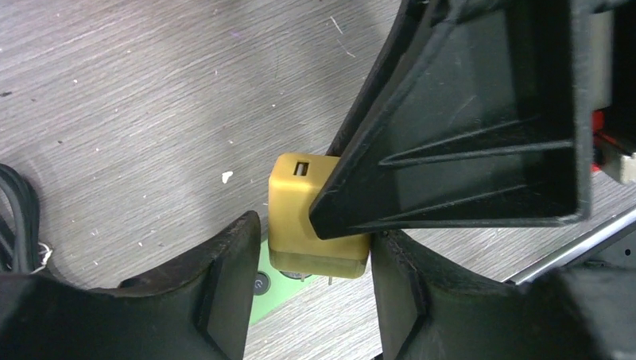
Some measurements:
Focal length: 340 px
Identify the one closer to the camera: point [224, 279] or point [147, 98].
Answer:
Point [224, 279], it seems.
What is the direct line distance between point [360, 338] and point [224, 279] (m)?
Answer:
Roughly 0.231 meters in a straight line.
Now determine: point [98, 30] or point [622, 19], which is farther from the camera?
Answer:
Point [98, 30] lies farther out.
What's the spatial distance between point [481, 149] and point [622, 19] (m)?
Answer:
Best guess: 0.041 meters.
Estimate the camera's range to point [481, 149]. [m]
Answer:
That's 0.092 meters.
